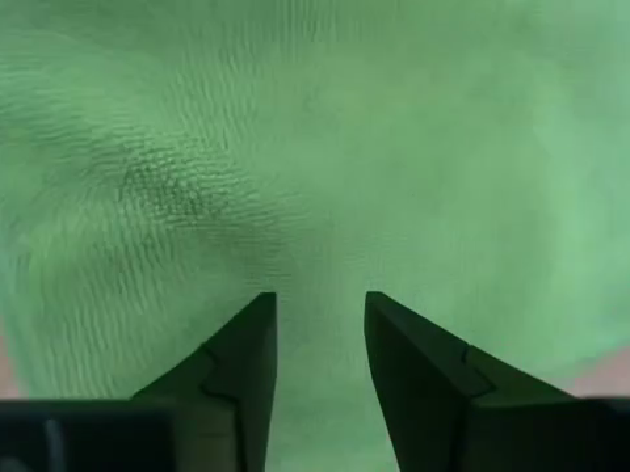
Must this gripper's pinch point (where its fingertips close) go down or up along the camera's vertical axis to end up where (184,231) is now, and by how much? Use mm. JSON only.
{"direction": "up", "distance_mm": 21}

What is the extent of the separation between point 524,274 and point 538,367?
3.8cm

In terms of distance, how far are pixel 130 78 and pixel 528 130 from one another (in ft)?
0.41

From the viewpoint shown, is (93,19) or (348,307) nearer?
(93,19)

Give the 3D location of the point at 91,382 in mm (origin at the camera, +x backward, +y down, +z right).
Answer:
(-104, 38, -57)

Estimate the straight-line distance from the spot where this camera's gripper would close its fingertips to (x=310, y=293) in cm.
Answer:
1.6

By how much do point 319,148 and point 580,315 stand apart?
0.412 feet

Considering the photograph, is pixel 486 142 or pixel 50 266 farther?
pixel 486 142

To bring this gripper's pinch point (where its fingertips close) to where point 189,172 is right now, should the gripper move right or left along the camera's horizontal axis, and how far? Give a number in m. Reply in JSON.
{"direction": "left", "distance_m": 0.034}

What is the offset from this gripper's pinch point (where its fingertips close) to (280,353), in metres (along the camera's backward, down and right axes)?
(-0.013, 0.014, -0.012)

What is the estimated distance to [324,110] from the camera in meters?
0.12

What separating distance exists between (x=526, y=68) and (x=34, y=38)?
14.4cm

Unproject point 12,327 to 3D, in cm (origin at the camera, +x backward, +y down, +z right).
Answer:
(-9.6, 2.2, -7.3)

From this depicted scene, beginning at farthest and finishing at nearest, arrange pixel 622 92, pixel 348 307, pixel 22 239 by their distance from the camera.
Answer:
pixel 622 92 > pixel 348 307 > pixel 22 239

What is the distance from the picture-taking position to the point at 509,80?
143 mm

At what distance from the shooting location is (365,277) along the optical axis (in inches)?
5.17

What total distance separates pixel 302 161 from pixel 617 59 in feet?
0.41

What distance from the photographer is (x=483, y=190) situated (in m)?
0.14

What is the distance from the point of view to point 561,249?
6.37 inches

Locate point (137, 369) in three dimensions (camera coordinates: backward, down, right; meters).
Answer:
(-0.108, 0.035, -0.047)

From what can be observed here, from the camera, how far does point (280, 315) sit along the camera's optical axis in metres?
0.12

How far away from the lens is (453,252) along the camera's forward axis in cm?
14.3

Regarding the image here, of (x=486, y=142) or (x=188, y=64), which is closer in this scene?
(x=188, y=64)

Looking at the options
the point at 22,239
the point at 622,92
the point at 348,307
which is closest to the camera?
the point at 22,239

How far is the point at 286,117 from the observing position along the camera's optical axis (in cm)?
11.6

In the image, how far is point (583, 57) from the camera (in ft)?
0.50
